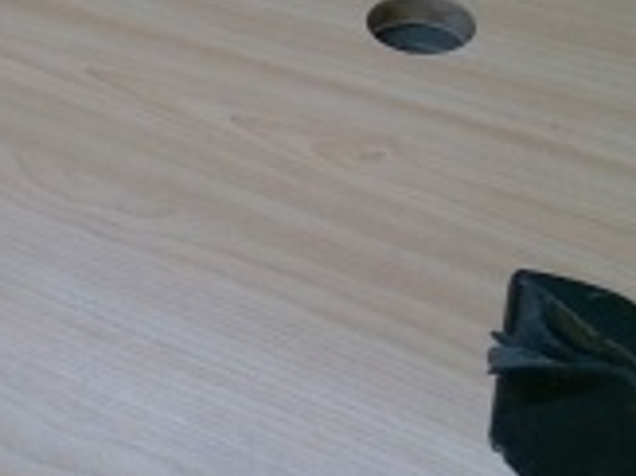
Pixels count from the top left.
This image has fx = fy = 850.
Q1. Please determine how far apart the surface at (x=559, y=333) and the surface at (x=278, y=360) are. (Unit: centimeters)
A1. Close to 19.4 cm.

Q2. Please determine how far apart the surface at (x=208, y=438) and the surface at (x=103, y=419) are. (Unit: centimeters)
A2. Close to 3.4 cm.

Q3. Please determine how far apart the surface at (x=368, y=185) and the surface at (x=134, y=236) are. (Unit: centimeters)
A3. Close to 9.4 cm.

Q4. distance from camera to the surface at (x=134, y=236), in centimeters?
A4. The surface at (x=134, y=236) sits about 31.7 cm away.

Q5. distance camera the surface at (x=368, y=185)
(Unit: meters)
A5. It's about 0.343 m away.

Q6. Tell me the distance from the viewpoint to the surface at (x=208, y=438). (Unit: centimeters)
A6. Somewhere near 26.2 cm.

